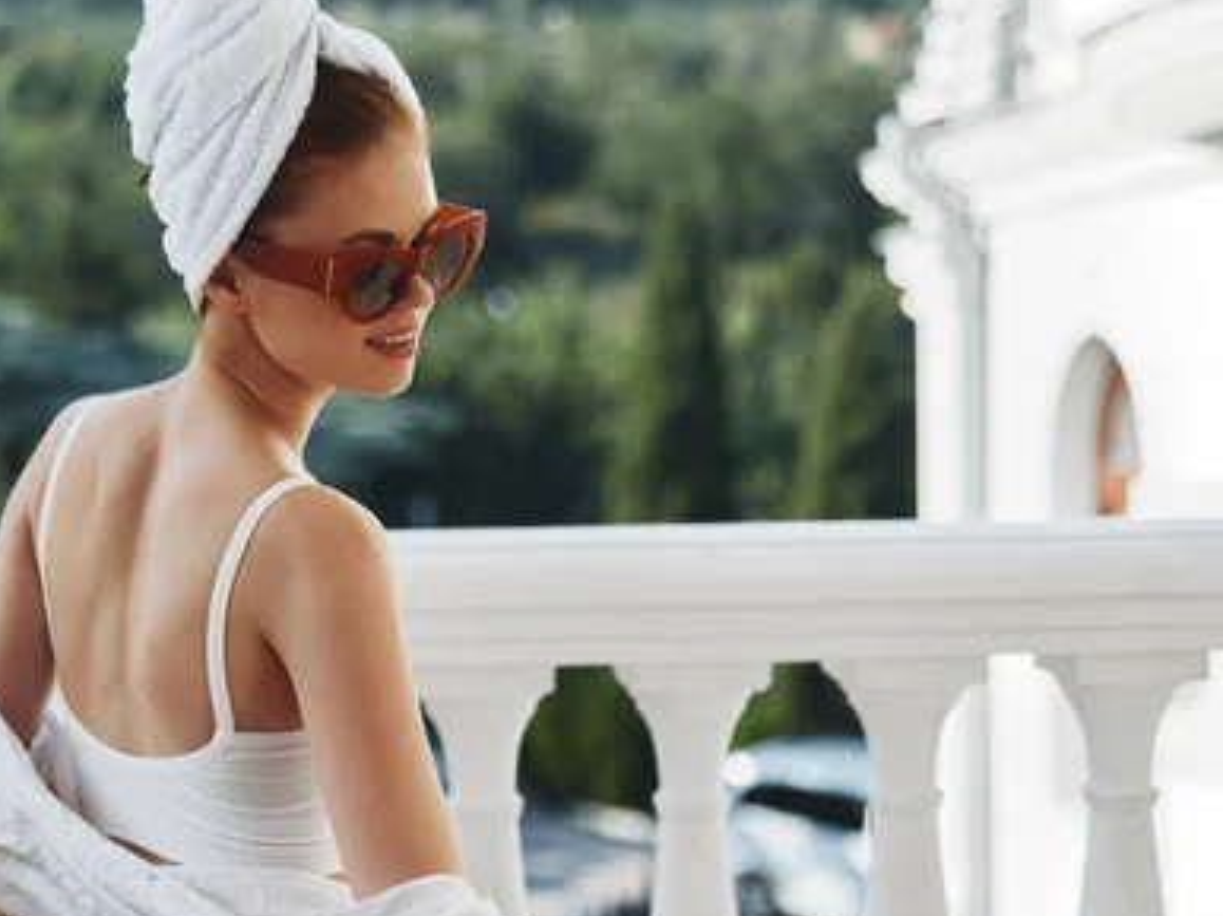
1. What is the depth separation between the white towel turban wrapped on head near (229, 87) and the white baluster near (695, 870), the farther of the two?
1: 58 cm
2: 32 cm
3: 106 cm
1: 58 cm
2. How far away does the white tank top sit from the point where this was shot?
1: 969 cm
2: 210 cm
3: 451 cm
4: 2080 cm
2: 210 cm
3. what is the distance from camera to the spot at pixel (907, 629) minus the distance to the spot at pixel (267, 695)
1: 26 cm
2: 38 cm
3: 55 cm
4: 17 cm
3: 55 cm
4. How far does the camera sit from the spot at pixel (980, 559)?
1: 262 cm
2: 156 cm
1: 262 cm
5. Along the viewing direction, how far away is the spot at pixel (815, 581)?
1: 374 cm
2: 261 cm
3: 536 cm
2: 261 cm
